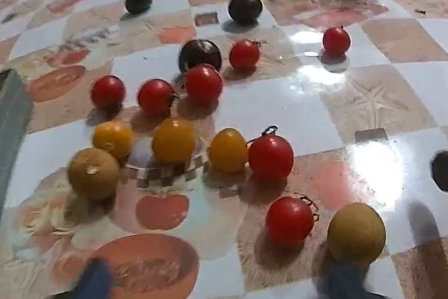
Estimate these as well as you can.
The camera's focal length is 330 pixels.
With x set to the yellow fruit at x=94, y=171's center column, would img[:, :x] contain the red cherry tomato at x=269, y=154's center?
no
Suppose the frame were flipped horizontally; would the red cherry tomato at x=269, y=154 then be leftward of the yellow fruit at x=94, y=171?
yes
